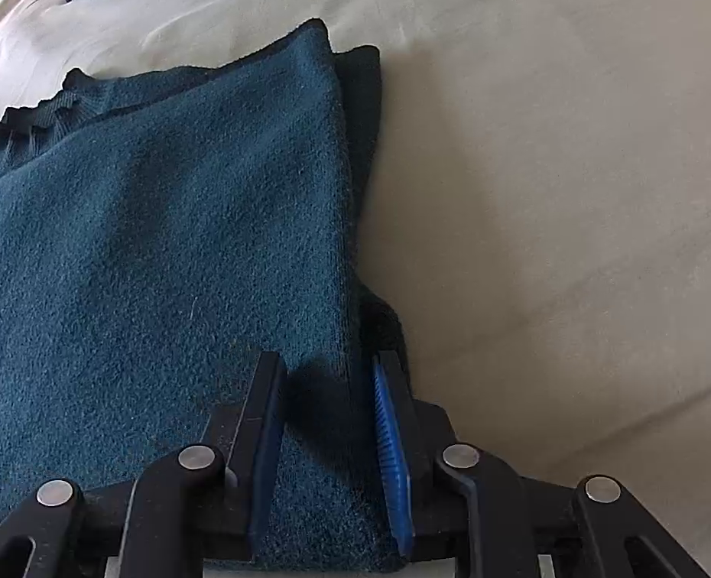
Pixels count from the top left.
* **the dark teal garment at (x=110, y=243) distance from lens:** 7.3in
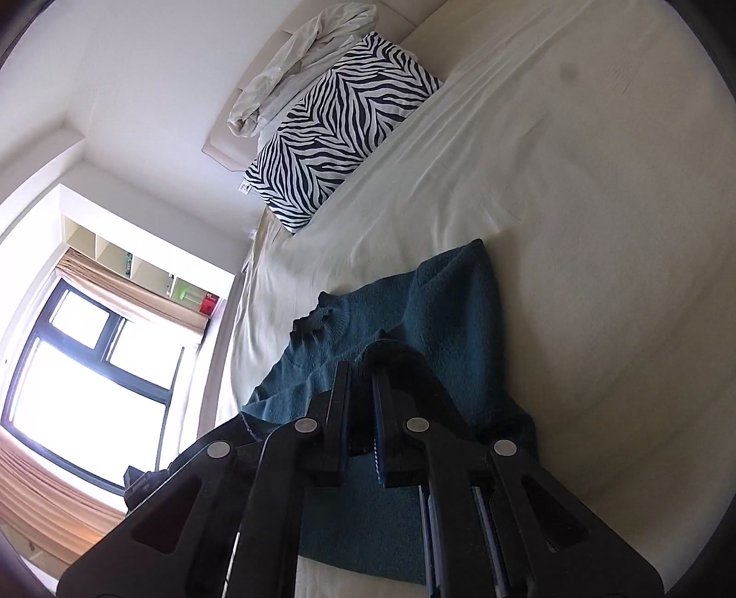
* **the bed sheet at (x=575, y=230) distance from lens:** 6.5in
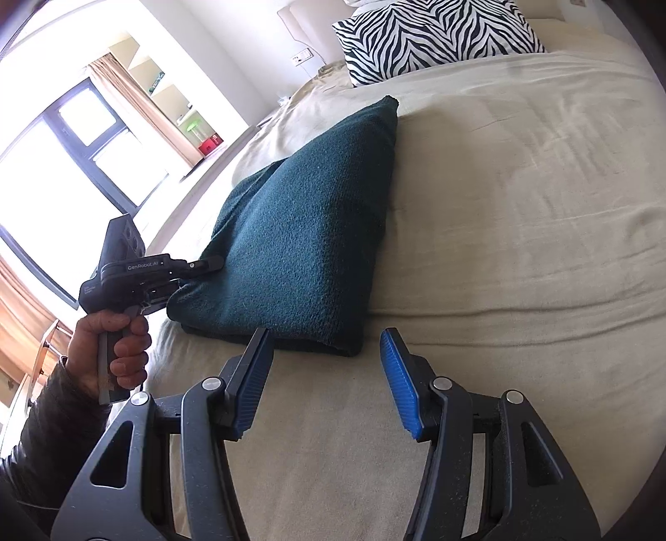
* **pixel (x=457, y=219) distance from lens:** 6.4in
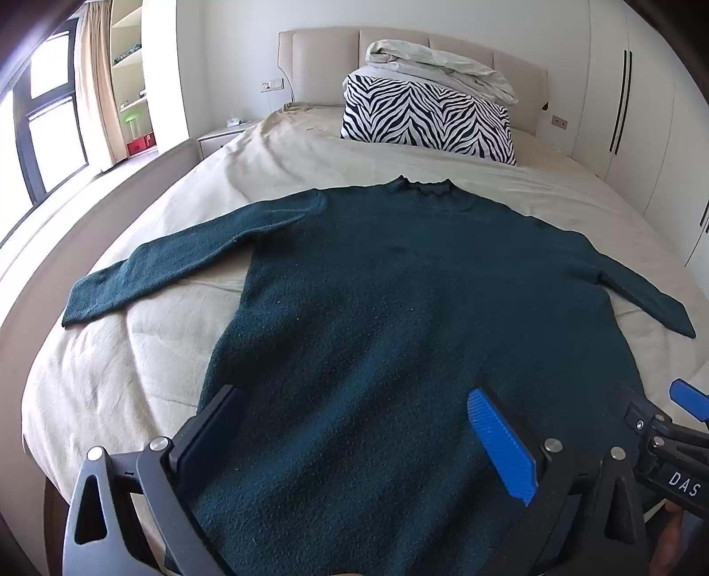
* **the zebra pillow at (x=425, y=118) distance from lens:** 26.6in
